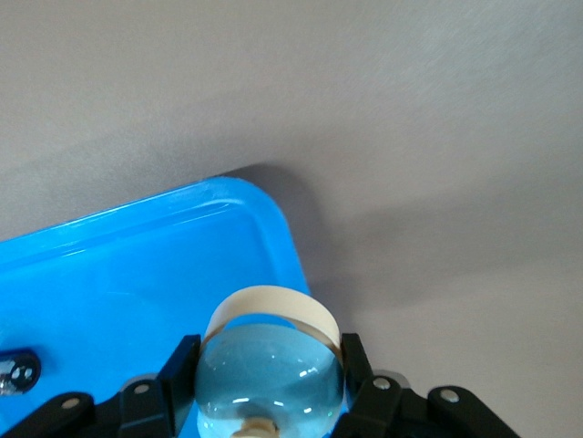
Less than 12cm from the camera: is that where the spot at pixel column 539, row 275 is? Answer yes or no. no
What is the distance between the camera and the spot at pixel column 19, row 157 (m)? 0.238m
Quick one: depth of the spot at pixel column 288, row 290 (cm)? 13.9cm
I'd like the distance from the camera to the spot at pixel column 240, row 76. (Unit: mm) 204mm
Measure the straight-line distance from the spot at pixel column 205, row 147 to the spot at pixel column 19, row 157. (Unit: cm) 13.3cm
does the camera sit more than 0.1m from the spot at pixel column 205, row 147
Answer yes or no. yes
